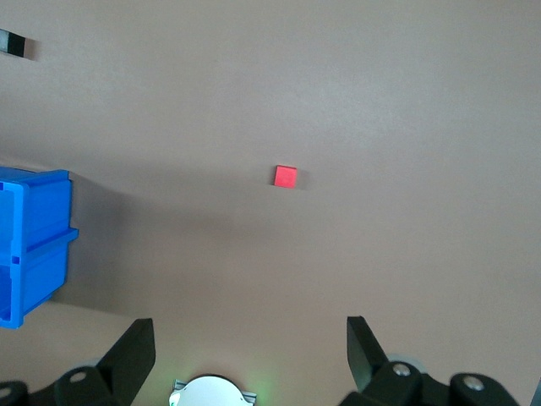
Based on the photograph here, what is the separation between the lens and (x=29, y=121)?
62.1 centimetres

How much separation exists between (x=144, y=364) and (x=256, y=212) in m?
0.502

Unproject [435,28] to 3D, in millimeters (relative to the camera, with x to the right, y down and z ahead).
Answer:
(278, -301, 553)

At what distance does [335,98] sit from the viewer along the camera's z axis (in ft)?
1.922

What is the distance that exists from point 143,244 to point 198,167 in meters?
0.199

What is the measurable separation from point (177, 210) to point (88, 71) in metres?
0.301

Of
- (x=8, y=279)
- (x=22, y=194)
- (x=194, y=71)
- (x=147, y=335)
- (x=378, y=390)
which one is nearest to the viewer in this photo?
(x=378, y=390)

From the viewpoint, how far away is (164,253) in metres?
0.664

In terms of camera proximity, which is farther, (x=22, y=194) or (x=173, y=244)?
(x=173, y=244)

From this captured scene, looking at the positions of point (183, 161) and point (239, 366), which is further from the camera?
point (239, 366)

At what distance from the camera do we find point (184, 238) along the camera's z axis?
656 mm

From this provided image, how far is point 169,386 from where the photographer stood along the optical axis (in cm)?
73.1

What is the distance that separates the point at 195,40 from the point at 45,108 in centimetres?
31.7

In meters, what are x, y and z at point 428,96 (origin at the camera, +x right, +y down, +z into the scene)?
(0.278, -0.191, 0.577)

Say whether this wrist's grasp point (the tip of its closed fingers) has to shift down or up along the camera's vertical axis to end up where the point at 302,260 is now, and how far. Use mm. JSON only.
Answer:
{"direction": "down", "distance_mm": 51}

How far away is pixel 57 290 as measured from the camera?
0.694 m

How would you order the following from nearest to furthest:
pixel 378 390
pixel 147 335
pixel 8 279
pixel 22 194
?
pixel 378 390 < pixel 147 335 < pixel 22 194 < pixel 8 279

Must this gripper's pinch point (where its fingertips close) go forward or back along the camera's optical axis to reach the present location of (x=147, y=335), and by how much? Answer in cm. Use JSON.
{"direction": "back", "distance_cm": 2.2}

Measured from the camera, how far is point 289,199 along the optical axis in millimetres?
629

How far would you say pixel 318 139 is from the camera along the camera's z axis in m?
0.603

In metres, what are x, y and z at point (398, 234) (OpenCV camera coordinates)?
(0.244, 0.059, 0.632)

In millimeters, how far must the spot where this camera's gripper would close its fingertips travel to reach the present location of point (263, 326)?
561

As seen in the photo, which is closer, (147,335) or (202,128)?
(147,335)

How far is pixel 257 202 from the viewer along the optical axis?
2.078 ft

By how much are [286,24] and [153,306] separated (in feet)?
2.000

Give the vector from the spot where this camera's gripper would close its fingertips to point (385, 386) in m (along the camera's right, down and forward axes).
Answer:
(0.044, -0.005, -0.067)

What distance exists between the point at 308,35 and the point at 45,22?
473mm
